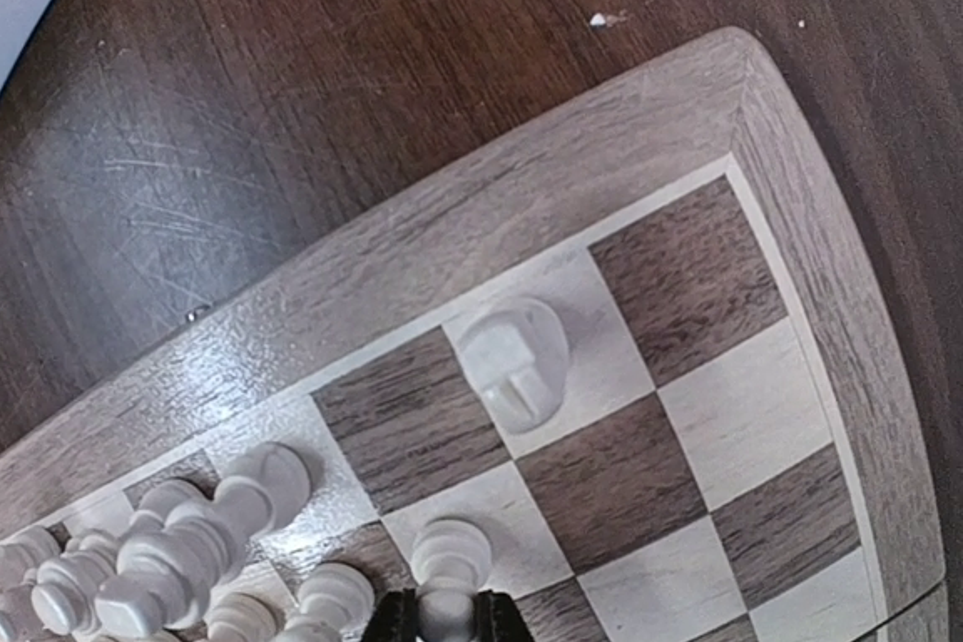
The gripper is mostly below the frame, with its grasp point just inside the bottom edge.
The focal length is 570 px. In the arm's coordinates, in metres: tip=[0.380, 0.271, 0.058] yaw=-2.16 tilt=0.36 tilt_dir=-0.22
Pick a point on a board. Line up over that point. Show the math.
Board: at (716, 534)
Going straight down, the gripper lands at: (445, 620)
Error right in the picture ≈ 0.054 m
Error up in the picture ≈ 0.008 m
Picture right, in the arm's axes = (cos(yaw), sin(yaw)) = (cos(-2.16), sin(-2.16)) = (-0.556, -0.831)
Picture up, in the arm's axes = (-sin(yaw), cos(yaw)) = (0.831, -0.556)
Move = error right × picture right + error up × picture up = 0.054 × (-0.556, -0.831) + 0.008 × (0.831, -0.556) = (-0.023, -0.049) m
Target = tip + move = (0.380, 0.271) + (-0.023, -0.049) = (0.357, 0.222) m
Distance to move = √((-0.023)² + (-0.049)²) = 0.054 m
Lined up before moving (within 0.02 m)? 0.054 ≥ 0.02, so no
